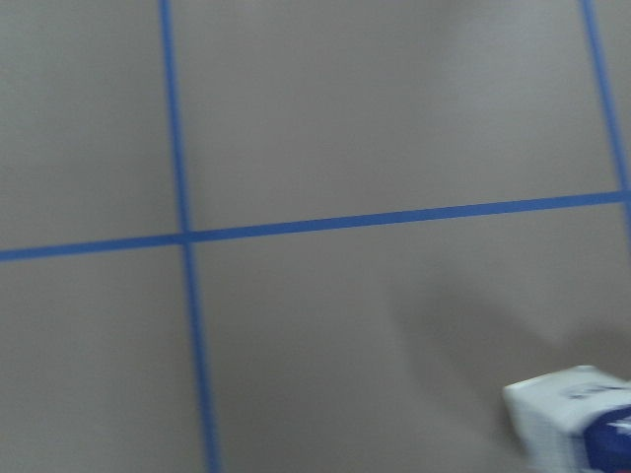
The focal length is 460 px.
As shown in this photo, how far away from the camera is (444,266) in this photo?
1.323 ft

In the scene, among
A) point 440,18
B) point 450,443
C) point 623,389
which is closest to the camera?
point 623,389

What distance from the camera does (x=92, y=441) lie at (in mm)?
410

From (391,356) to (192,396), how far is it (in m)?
0.180

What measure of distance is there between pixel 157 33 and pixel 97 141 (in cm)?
11.7

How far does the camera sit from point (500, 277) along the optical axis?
0.400 meters

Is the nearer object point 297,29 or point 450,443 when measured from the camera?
point 450,443

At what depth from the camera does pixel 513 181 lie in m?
0.405

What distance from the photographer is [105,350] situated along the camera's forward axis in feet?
1.365

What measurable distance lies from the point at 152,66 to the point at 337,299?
0.278 meters

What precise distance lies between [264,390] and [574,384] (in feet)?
0.840

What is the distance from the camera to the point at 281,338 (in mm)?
407

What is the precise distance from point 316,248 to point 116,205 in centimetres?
19.0

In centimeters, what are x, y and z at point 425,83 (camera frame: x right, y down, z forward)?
(9.9, -14.1, 41.5)

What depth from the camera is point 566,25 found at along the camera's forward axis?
0.412m

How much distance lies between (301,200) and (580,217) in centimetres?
24.5

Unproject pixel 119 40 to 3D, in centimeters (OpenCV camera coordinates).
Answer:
(-18.7, -18.9, 43.5)

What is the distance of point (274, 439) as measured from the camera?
40.2 cm

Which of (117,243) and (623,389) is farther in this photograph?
(117,243)

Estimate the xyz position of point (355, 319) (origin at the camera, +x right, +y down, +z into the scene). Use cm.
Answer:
(3.5, 7.1, 40.4)

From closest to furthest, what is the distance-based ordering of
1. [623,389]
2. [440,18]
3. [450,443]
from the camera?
[623,389]
[450,443]
[440,18]

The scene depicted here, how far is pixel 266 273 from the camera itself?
1.351 ft
